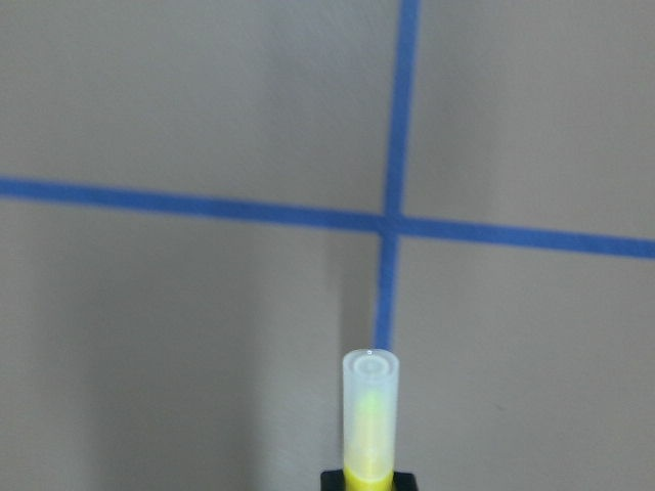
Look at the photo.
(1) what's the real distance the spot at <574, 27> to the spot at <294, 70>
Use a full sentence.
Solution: distance from the spot at <574, 27> to the spot at <294, 70> is roughly 149 mm
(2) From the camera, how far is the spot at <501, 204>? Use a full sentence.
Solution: The z-distance from the camera to the spot at <501, 204> is 253 mm.
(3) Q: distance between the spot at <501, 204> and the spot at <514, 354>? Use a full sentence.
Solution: The spot at <501, 204> and the spot at <514, 354> are 83 mm apart.
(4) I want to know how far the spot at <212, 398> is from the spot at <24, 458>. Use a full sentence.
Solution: The real-world distance between the spot at <212, 398> and the spot at <24, 458> is approximately 109 mm.
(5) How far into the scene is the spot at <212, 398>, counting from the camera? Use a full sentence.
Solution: Judging by eye, the spot at <212, 398> is 258 mm from the camera.
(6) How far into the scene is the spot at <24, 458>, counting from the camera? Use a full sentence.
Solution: The image puts the spot at <24, 458> at a depth of 258 mm.
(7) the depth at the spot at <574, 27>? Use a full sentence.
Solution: The camera sees the spot at <574, 27> at a depth of 246 mm.
